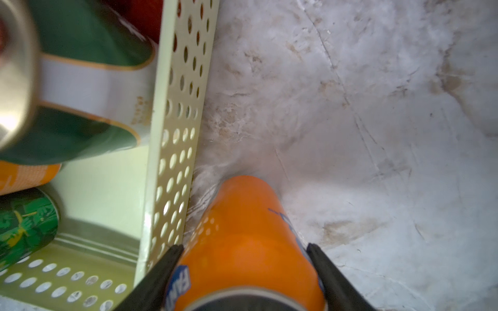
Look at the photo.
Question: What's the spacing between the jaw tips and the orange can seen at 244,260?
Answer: Roughly 3.5 cm.

